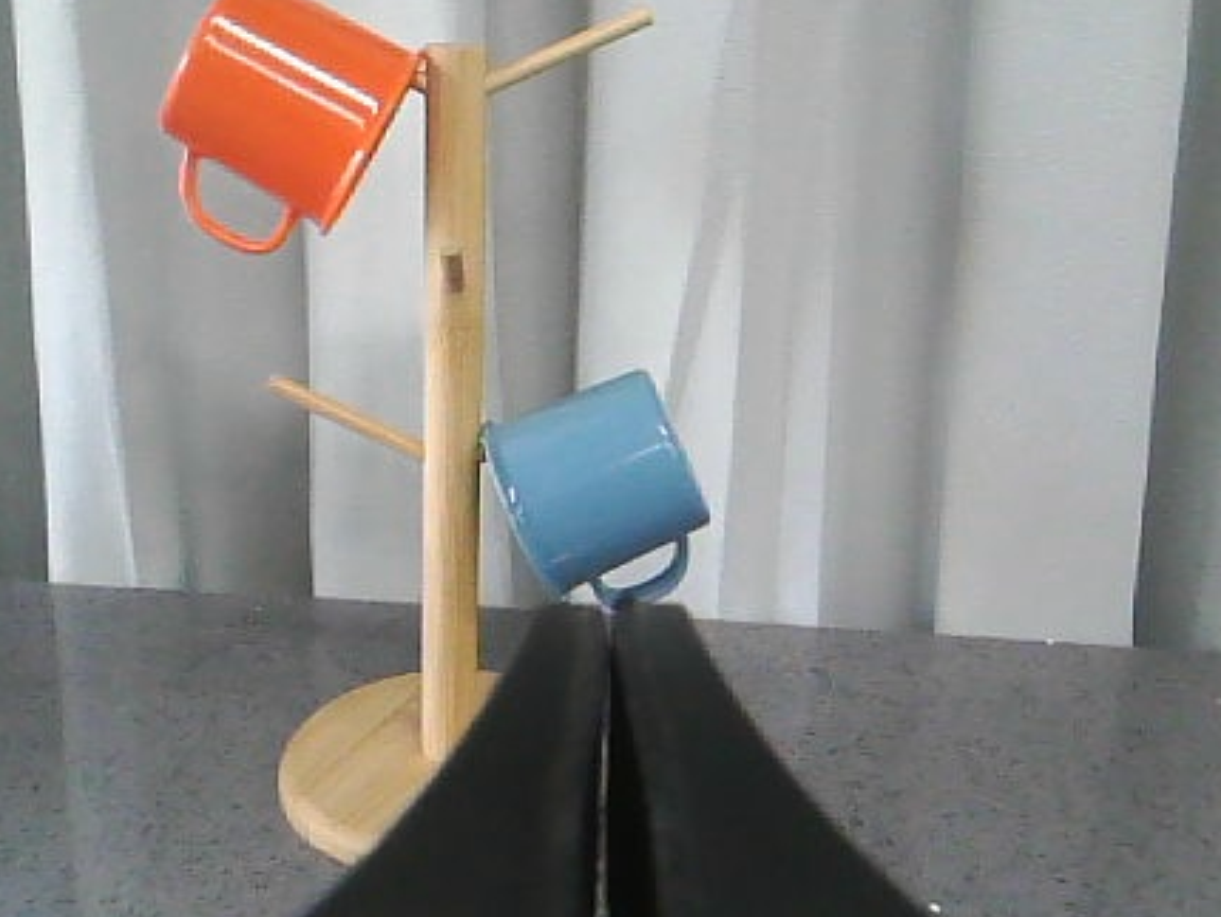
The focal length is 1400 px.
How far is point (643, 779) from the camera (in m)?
0.089
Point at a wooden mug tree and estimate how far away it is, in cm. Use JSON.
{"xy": [367, 753], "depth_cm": 56.4}
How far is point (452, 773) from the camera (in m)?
0.090
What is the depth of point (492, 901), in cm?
7.4
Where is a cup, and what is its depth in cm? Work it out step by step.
Position in the image: (285, 95)
Edge pixels: (176, 73), (362, 170)
Apparent size = √((362 − 176)² + (170 − 73)²) = 210 px
Actual size ≈ 6.6 cm
Depth = focal length × actual size / apparent size = 1400 × 6.6 / 210 = 44.0 cm
